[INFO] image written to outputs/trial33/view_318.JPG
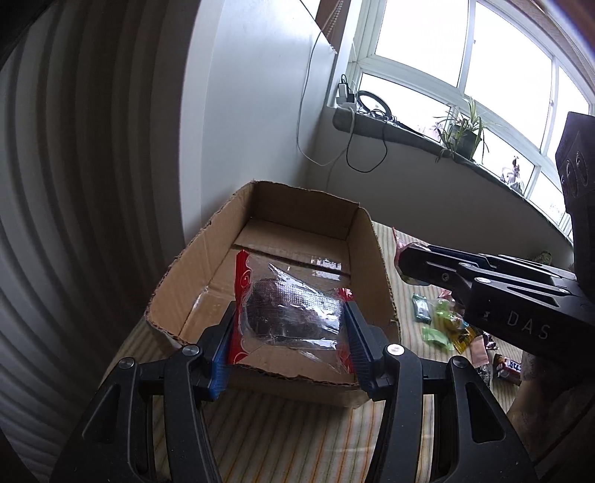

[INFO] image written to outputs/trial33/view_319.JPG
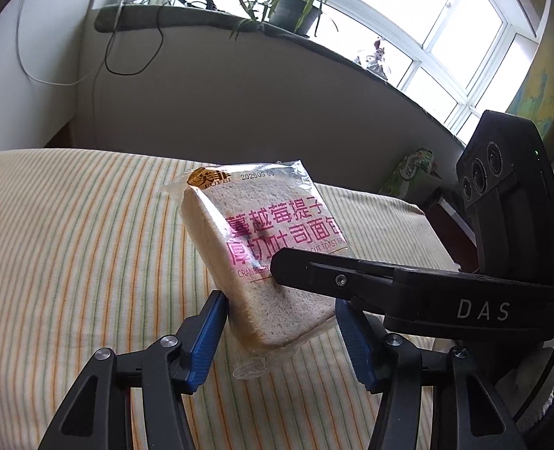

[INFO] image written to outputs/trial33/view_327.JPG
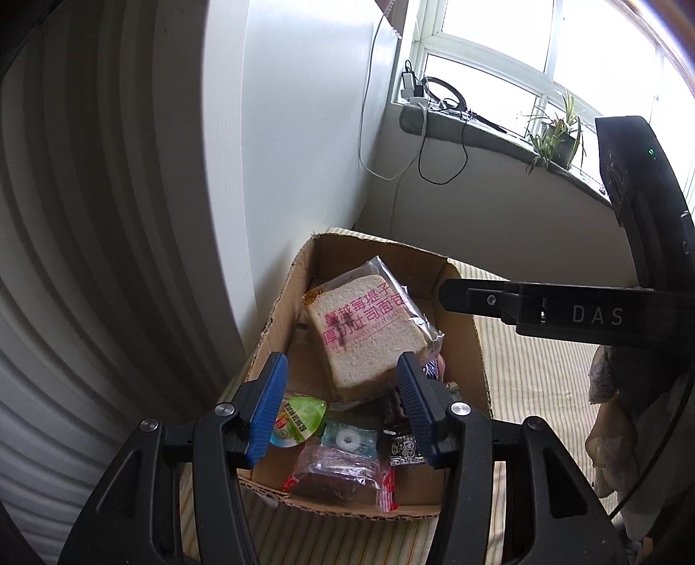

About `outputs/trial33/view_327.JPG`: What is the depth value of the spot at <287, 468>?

Around 6.4 inches

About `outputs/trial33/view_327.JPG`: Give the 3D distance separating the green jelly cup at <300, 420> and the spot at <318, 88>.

Around 11.3 inches

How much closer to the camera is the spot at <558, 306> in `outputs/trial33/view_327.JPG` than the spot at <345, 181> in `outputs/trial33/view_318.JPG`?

26.5 inches

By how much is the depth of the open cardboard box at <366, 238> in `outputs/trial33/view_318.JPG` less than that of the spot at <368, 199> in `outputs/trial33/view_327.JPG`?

19.0 inches

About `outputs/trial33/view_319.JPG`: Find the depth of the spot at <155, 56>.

Around 15.8 inches

